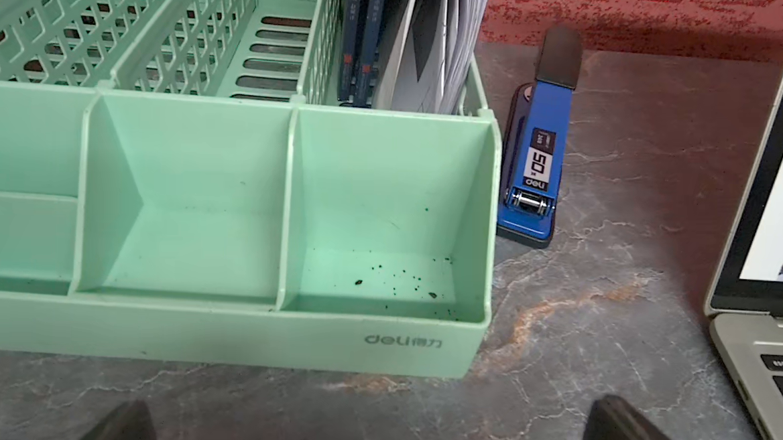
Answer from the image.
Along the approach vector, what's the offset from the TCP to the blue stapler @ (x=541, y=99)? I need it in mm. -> 201 millimeters
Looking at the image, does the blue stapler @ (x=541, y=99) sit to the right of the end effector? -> yep
